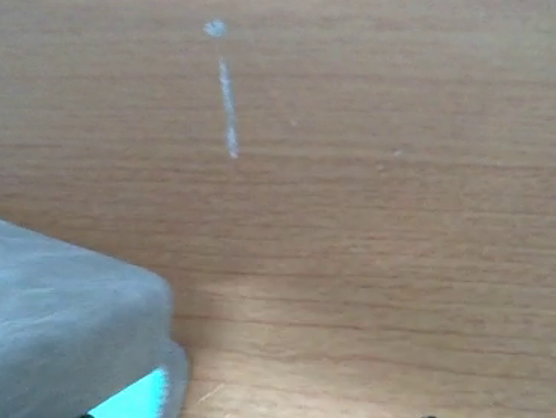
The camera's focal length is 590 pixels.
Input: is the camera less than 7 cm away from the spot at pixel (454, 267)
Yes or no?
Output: no
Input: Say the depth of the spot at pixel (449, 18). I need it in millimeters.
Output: 128 mm
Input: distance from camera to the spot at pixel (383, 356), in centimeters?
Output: 12.6 cm
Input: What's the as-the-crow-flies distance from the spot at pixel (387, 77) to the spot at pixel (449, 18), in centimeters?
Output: 1.7 cm
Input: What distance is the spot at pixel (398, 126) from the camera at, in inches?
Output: 5.1 in
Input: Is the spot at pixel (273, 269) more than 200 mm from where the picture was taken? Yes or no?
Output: no
